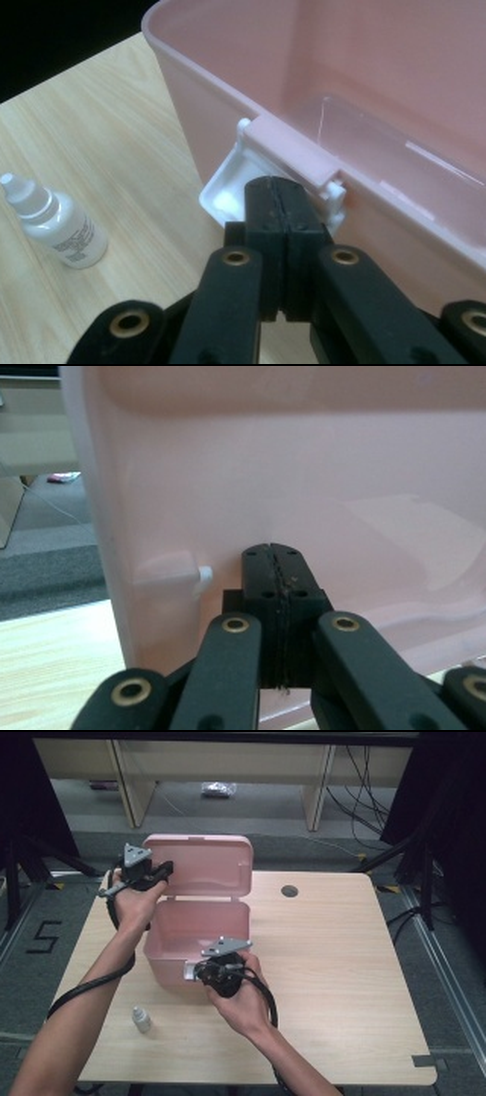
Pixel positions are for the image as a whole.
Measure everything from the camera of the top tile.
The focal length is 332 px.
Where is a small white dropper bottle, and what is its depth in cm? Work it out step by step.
Position in the image: (56, 221)
Endpoints: (34, 239), (68, 195)
Apparent span = √((68 - 34)² + (239 - 195)²) = 56 px
Physical span ≈ 3.0 cm
Distance from the camera = focal length · physical span / apparent span = 332 · 3.0 / 56 = 17.8 cm
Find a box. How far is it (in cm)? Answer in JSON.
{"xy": [405, 97], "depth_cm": 25.4}
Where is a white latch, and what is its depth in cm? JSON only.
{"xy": [227, 196], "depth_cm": 10.6}
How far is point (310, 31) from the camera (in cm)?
25.0
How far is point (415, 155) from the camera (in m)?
0.251
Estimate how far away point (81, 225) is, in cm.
19.9
